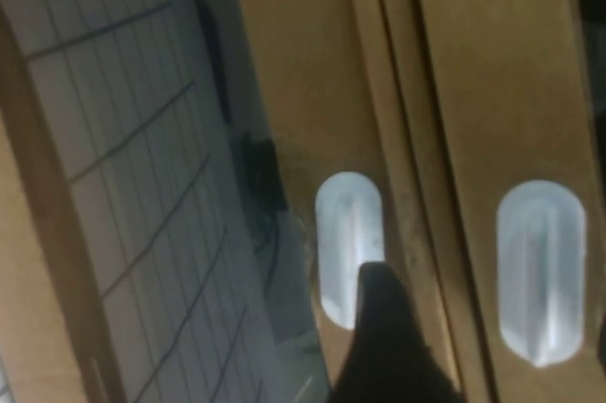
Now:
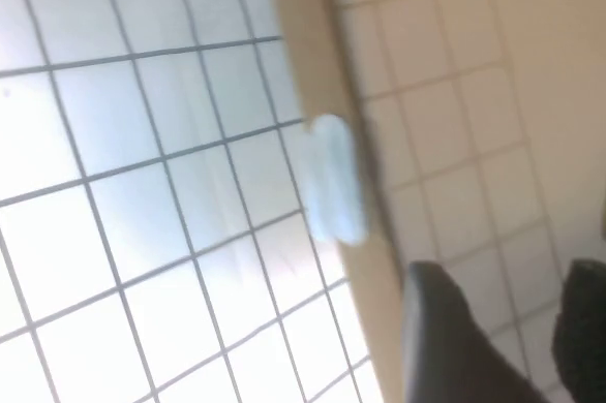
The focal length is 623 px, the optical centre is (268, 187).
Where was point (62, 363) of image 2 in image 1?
out of view
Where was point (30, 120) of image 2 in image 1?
out of view
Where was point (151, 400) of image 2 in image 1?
out of view
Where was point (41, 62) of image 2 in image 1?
out of view
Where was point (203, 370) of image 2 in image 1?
out of view
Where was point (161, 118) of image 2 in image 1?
out of view
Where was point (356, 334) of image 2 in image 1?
out of view
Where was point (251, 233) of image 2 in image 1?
out of view
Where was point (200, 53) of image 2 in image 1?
out of view
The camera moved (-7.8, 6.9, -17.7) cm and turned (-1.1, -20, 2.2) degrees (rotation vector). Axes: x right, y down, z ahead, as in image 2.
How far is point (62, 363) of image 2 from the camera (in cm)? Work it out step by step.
Same point in image 1: out of view, so can't triangulate
Depth by eye ~ 25.0 cm
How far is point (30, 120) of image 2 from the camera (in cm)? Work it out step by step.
Same point in image 1: out of view, so can't triangulate
Depth by eye ~ 25.7 cm
